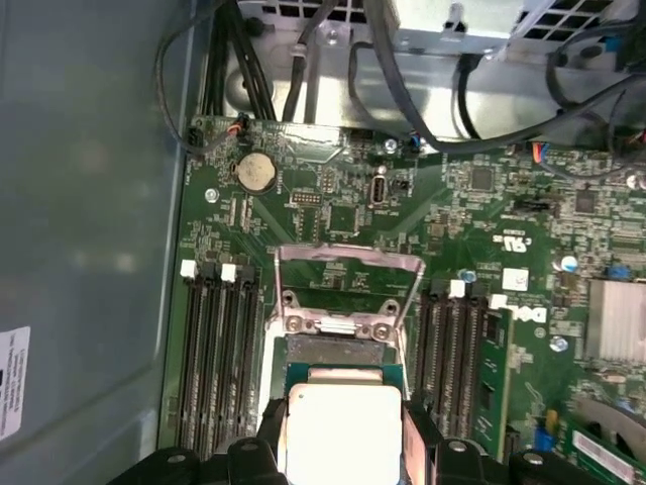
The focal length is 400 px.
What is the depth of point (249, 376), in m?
0.21
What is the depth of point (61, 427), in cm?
13.4
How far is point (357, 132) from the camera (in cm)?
21.9
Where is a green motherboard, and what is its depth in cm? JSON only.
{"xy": [497, 227], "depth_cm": 21.9}
